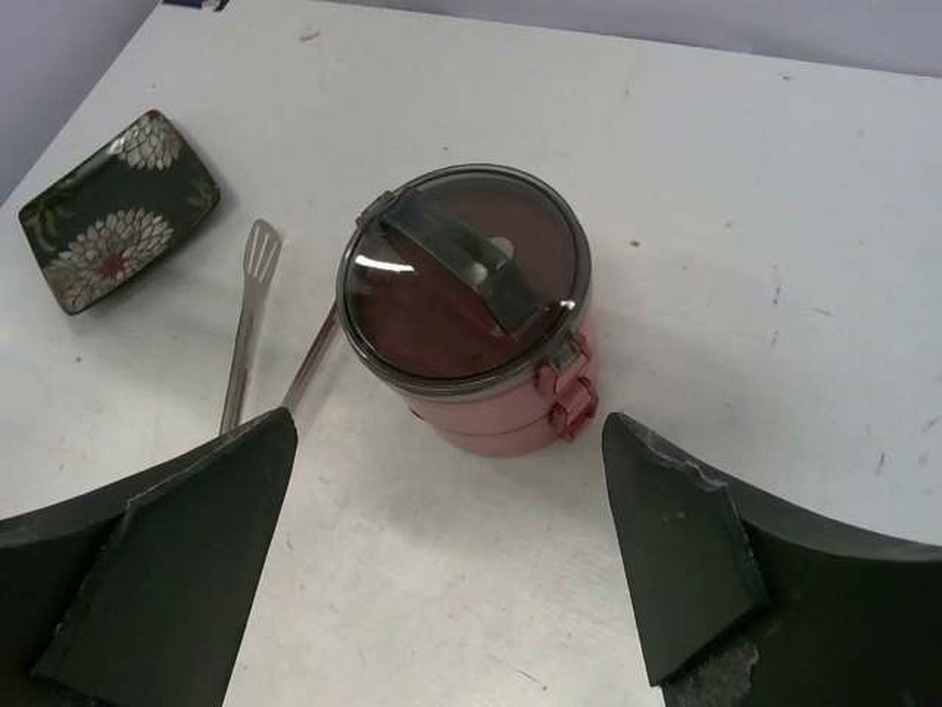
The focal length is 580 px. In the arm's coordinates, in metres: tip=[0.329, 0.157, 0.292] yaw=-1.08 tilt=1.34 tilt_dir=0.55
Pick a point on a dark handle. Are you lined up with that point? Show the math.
Dark handle: at (473, 258)
Where the gripper would land if lowered straight down: (553, 556)
Error right in the picture ≈ -0.015 m
Error up in the picture ≈ 0.119 m
Picture right, in the arm's axes = (cos(yaw), sin(yaw)) = (cos(-1.08), sin(-1.08)) = (0.471, -0.882)
Picture up, in the arm's axes = (-sin(yaw), cos(yaw)) = (0.882, 0.471)
Move = error right * picture right + error up * picture up = -0.015 * (0.471, -0.882) + 0.119 * (0.882, 0.471) = (0.098, 0.069) m
Goal = tip + move = (0.329, 0.157) + (0.098, 0.069) = (0.427, 0.226) m
Length of the move = sqrt(0.098^2 + 0.069^2) = 0.120 m
Lined up (within 0.02 m)? 0.120 >= 0.02, so no
